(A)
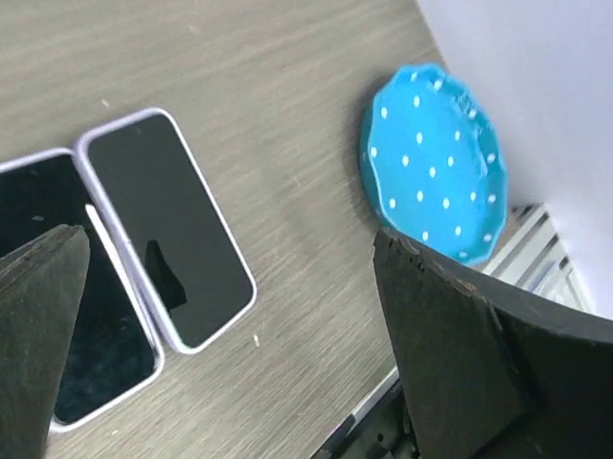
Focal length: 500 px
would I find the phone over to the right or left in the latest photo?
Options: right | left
left

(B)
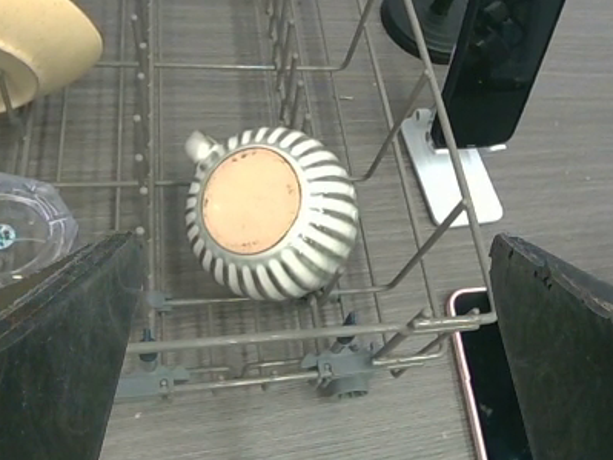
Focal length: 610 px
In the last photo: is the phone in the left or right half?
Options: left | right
right

